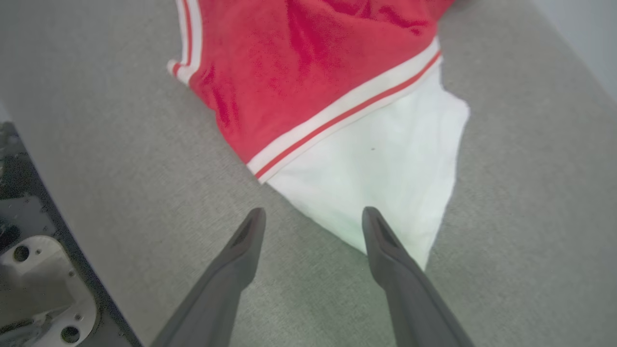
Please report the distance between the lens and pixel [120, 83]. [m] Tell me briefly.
Roughly 0.180 metres from the viewpoint.

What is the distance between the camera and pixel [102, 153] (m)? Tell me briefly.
0.175 metres, roughly.

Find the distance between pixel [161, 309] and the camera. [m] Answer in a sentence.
That's 0.164 metres.

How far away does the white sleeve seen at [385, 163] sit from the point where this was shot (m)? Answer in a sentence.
Its depth is about 0.168 metres.

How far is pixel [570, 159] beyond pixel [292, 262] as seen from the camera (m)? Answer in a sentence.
The gap is 0.035 metres.

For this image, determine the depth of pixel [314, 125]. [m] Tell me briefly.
About 0.166 metres.

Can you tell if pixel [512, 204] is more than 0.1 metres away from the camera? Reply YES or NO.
YES

